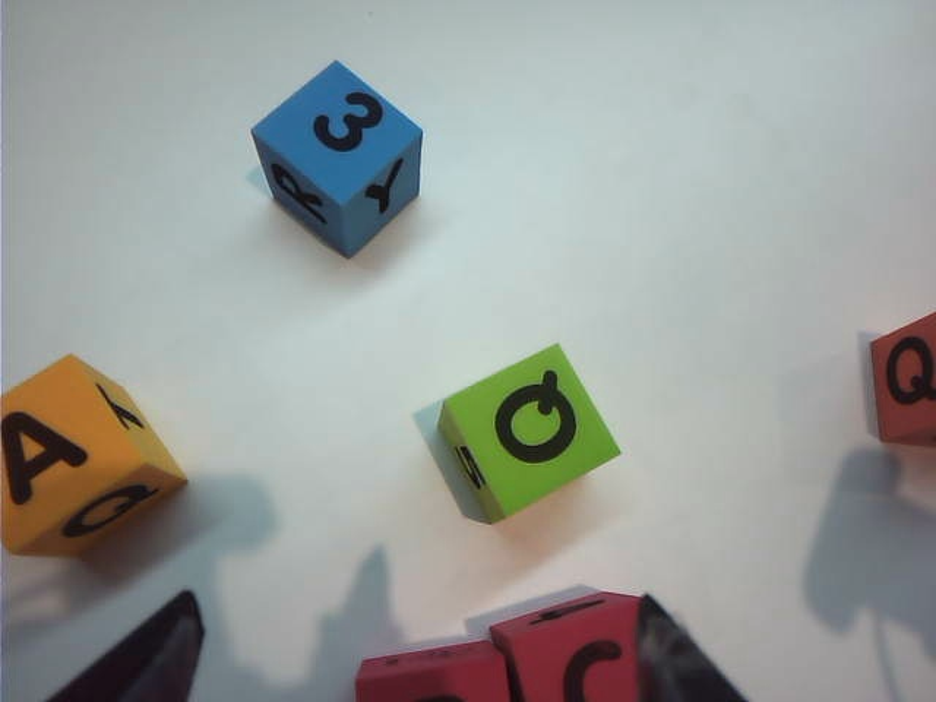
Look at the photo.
Judging by the image, which way, down or up, should the green cube seen at 524,430 go to reach the block seen at 340,152?
up
Measured against the green cube seen at 524,430, does the block seen at 340,152 sit left or right in the frame?
left
width of the block seen at 340,152 less than 11 cm? Return a boolean.
True
